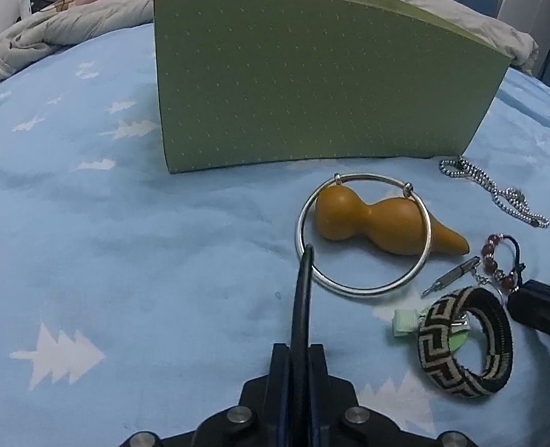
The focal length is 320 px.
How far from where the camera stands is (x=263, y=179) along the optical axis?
0.19 meters

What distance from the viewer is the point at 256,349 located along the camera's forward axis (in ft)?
0.38

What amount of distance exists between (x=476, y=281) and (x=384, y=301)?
6.0cm

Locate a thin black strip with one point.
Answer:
(302, 307)

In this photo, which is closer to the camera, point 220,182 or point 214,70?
point 214,70

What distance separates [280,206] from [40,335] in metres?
0.14

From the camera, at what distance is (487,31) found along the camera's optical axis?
71.0 centimetres

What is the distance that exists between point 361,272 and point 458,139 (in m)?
0.16

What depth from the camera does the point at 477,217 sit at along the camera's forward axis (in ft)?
0.60

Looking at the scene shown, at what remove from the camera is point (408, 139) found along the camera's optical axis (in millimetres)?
212

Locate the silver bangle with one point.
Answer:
[364, 235]

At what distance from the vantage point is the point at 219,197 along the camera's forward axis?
0.17 meters

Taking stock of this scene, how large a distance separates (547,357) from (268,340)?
0.492 ft

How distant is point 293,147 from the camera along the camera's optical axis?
19.6 centimetres

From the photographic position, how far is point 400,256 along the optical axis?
153 millimetres

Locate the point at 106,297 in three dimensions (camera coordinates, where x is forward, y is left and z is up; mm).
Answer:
(127, 78, -31)

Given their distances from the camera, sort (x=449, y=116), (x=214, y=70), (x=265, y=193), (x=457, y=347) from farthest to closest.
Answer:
(x=449, y=116) > (x=265, y=193) > (x=214, y=70) > (x=457, y=347)

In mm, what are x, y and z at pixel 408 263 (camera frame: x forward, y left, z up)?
(150, -68, -19)

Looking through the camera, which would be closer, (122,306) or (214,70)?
(122,306)
